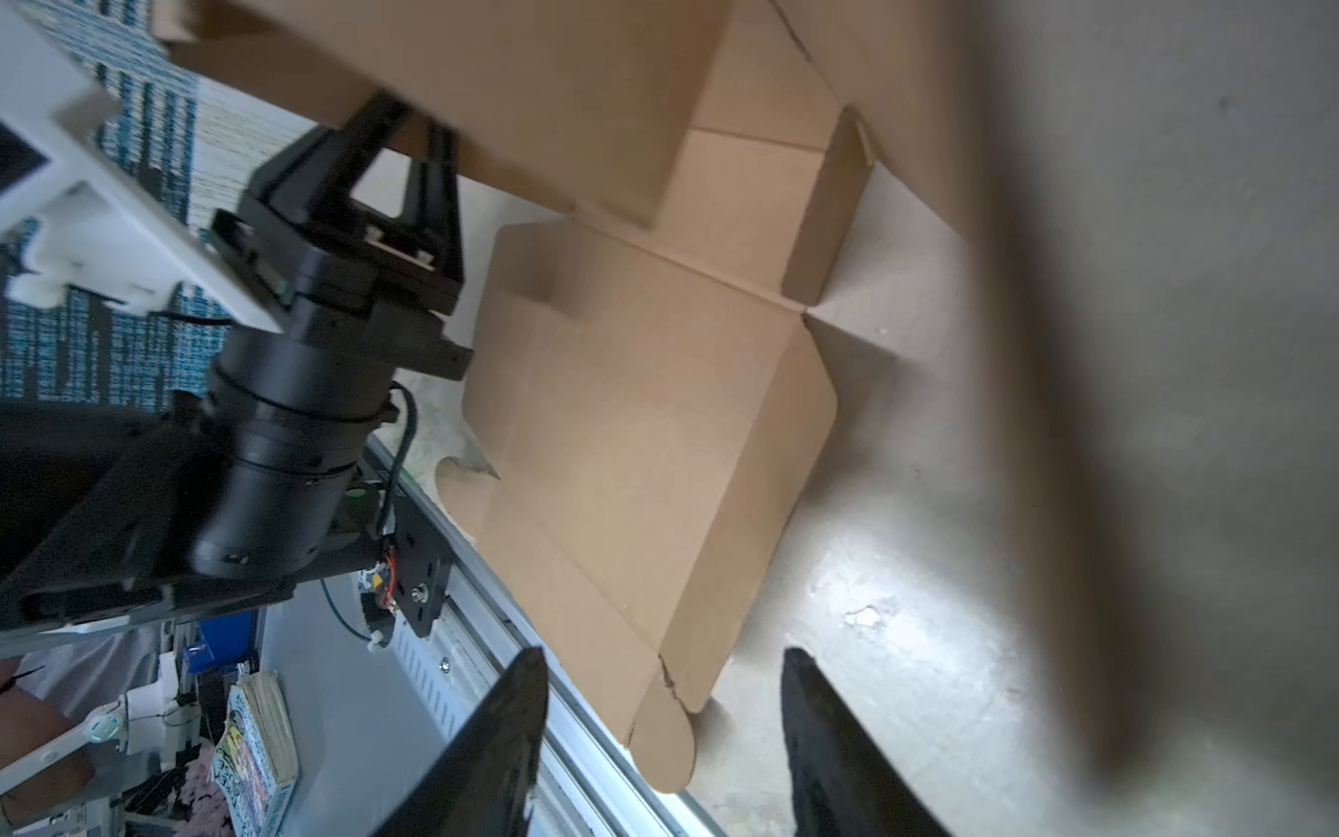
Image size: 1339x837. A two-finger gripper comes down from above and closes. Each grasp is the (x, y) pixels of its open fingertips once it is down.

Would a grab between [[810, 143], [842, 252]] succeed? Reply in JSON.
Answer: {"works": false, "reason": "slips"}

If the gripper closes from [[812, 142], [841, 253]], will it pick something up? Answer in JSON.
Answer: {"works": false, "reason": "slips"}

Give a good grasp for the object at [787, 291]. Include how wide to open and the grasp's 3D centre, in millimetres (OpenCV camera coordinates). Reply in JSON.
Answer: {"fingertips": [[773, 204], [876, 220]], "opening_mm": 37, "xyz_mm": [54, -64, 160]}

